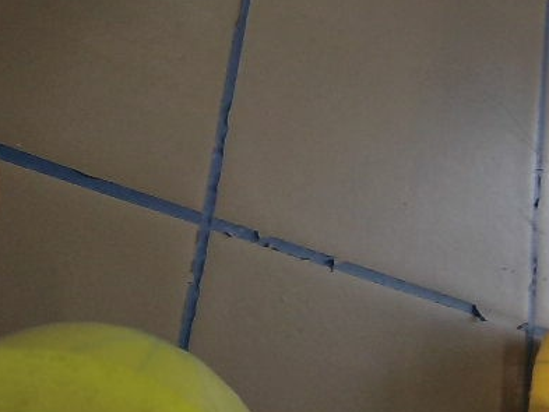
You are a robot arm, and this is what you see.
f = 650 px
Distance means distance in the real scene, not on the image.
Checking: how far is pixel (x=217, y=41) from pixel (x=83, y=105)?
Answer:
They're about 128 mm apart.
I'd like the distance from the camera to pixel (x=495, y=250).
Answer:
It's roughly 682 mm from the lens.
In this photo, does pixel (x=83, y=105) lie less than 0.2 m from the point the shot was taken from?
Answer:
no
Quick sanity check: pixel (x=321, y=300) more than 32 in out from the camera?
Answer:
no
